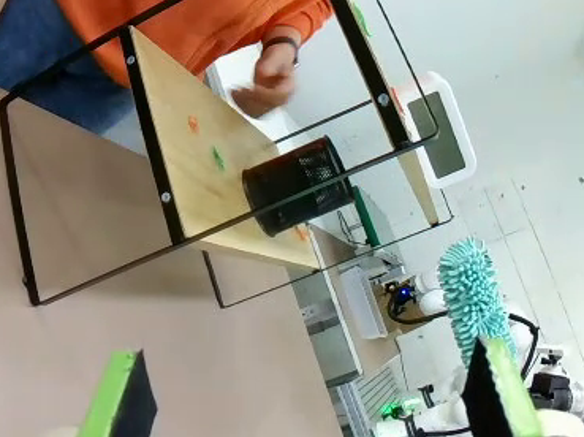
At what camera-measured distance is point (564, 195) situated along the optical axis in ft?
10.857

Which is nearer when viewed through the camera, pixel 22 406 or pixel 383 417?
pixel 22 406

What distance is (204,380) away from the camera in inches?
27.38

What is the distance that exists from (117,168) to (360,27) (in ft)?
1.333

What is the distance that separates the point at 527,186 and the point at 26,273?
3.383 m

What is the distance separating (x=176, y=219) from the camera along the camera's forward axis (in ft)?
1.354

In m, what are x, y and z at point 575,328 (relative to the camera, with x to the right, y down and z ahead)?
(1.760, 0.695, 3.220)

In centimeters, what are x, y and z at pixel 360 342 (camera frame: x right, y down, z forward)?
(24.3, 44.5, 200.4)

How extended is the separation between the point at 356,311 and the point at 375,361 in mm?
227

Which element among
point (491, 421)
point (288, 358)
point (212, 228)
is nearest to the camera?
point (491, 421)

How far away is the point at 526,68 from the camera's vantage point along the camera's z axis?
10.783ft

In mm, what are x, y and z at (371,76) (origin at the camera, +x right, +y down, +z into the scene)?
(55, -98, 387)

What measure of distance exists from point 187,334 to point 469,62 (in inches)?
109.72

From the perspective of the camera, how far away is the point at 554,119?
11.002 feet

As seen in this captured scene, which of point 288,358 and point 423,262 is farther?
point 423,262

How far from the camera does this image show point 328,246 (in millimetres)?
2107

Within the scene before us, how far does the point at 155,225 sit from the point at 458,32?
2.383 meters

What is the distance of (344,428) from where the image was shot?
197.8cm

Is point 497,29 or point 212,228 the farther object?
point 497,29

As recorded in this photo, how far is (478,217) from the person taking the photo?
3.429 meters

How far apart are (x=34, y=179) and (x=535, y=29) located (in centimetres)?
297.8

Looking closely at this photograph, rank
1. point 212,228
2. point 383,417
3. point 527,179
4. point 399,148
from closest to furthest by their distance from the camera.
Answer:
1. point 399,148
2. point 212,228
3. point 383,417
4. point 527,179

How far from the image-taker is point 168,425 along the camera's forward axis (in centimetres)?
57.2
